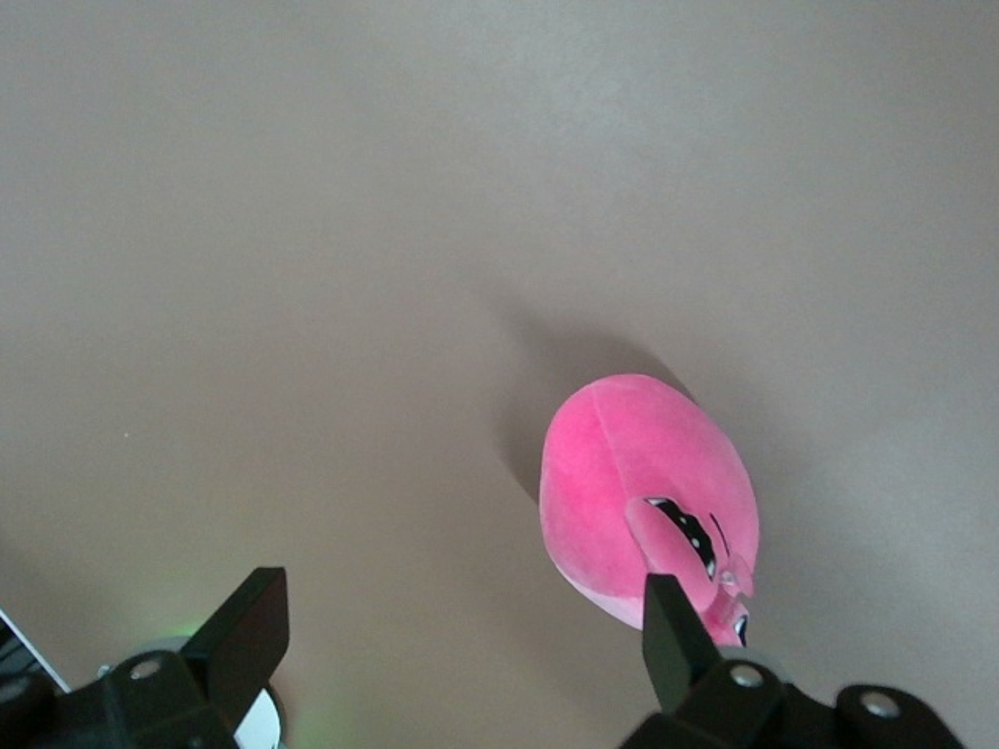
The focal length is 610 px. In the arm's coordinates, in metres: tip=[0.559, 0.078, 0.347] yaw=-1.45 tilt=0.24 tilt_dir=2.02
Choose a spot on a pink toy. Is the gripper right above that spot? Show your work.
Pink toy: pixel (647, 492)
Going straight down, the gripper lands at: (574, 412)
Error right in the image ≈ 0.049 m
Error up in the image ≈ -0.034 m
Image right, in the arm's axes = (cos(yaw), sin(yaw)) = (cos(-1.45), sin(-1.45)) = (0.121, -0.993)
Image up, in the arm's axes = (-sin(yaw), cos(yaw)) = (0.993, 0.121)
Move = error right × image right + error up × image up = 0.049 × (0.121, -0.993) + (-0.034) × (0.993, 0.121) = (-0.028, -0.053) m
New position = tip + move = (0.559, 0.078) + (-0.028, -0.053) = (0.531, 0.025) m
Length of the move = √((-0.028)² + (-0.053)²) = 0.060 m
Lined up (within 0.02 m)? 0.060 ≥ 0.02, so no
